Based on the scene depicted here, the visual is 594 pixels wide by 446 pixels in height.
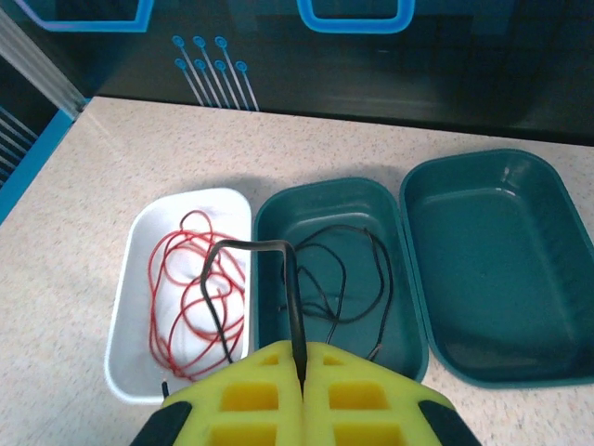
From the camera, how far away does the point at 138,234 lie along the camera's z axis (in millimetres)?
465

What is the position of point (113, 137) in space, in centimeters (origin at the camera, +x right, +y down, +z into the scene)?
(-33.4, -16.0, 65.2)

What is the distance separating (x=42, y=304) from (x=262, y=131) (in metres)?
0.413

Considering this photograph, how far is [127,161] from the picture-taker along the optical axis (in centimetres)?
61.6

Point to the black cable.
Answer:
[290, 280]

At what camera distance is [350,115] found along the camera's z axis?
551 millimetres

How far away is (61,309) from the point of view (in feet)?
1.662

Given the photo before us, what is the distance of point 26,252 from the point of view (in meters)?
0.570

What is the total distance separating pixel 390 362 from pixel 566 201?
0.243 meters

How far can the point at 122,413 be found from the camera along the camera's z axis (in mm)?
422

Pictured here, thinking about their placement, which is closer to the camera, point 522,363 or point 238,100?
point 522,363

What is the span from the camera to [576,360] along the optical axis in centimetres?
34.3

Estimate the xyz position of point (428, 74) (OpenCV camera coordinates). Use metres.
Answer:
(0.161, -0.189, 0.448)

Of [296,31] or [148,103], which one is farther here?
[148,103]

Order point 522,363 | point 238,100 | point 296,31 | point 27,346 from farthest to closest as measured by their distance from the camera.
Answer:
point 238,100
point 27,346
point 296,31
point 522,363

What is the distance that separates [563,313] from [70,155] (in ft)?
2.547

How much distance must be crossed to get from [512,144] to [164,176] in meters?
0.510

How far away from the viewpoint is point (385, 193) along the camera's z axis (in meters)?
0.409
